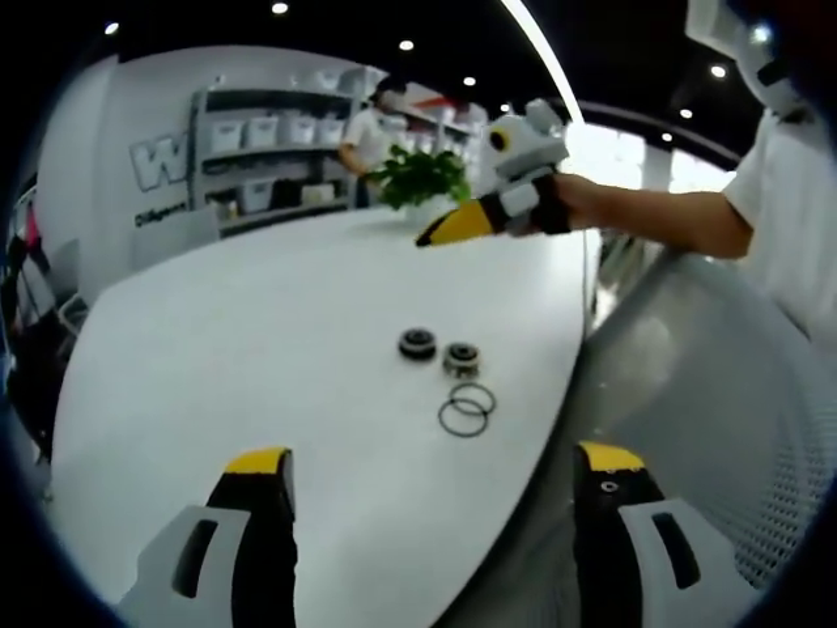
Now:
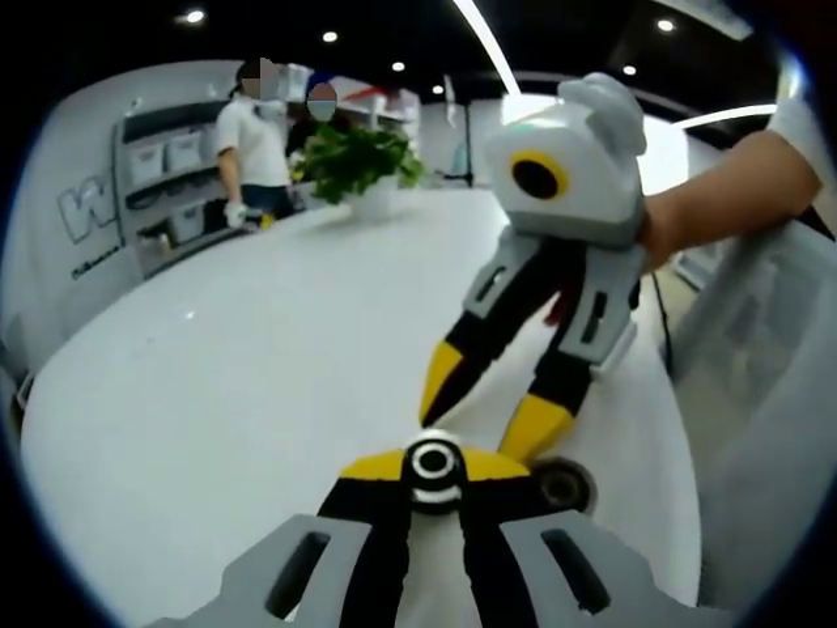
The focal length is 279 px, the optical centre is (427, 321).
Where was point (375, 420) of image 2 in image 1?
[397, 327]
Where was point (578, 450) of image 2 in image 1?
[491, 359]
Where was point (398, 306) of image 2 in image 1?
[424, 285]
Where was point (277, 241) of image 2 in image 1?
[346, 230]
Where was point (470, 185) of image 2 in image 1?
hidden
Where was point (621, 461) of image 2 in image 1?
[514, 370]
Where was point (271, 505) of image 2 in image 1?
[338, 349]
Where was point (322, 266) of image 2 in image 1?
[381, 255]
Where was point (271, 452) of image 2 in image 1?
[342, 332]
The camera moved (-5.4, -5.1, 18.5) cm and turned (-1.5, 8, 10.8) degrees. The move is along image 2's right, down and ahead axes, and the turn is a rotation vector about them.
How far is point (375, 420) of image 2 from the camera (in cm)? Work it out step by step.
In image 1: (397, 327)
Lens distortion: small
With the camera's turn undone = (397, 327) rotated by (1.5, -8, -10.8) degrees = (358, 329)
Parallax in y = 329 - 420 = -91 px
Pixels from centre = 329 - 321 = 8 px
Depth = (focal length * move down - pixels from centre * move ahead) / parallax = (279 * (-5.1) - 8 * 18.5) / (-91) = (-1422.9 - 148) / (-91) = -1570.9 / (-91) = 17.3 cm
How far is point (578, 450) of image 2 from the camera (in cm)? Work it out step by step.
In image 1: (491, 359)
Lens distortion: too large to triangulate
Depth by eye ≈ 13.3 cm
